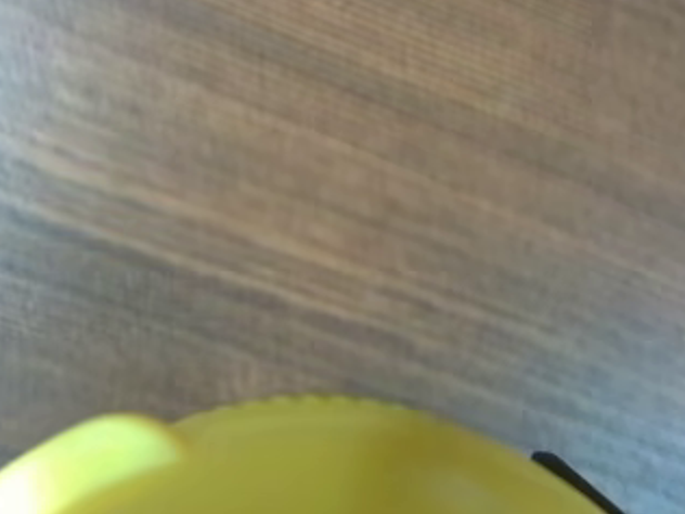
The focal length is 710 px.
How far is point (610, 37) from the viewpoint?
187mm

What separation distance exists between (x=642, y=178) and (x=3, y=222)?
0.526ft

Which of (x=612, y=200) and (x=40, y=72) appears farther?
(x=612, y=200)

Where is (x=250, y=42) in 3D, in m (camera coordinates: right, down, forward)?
(-0.022, -0.052, 0.168)

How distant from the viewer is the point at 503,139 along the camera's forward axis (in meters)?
0.18

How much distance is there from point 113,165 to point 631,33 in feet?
0.45

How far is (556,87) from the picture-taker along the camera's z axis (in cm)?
18.4

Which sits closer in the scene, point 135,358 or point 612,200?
point 135,358

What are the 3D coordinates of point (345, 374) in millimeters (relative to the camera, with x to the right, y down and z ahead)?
(1, 28, 172)

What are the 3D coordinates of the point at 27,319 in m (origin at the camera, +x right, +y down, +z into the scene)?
(-0.072, 0.014, 0.157)

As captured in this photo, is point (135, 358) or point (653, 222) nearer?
point (135, 358)

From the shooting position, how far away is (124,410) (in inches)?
6.34

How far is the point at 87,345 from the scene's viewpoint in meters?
0.16

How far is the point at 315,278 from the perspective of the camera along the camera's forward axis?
0.17 metres

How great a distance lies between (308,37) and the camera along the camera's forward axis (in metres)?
0.17

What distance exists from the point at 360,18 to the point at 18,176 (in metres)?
0.09

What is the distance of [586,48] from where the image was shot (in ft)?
0.61

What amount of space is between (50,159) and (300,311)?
0.222 ft

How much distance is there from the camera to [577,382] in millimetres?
185

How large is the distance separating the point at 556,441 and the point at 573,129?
8.1 centimetres
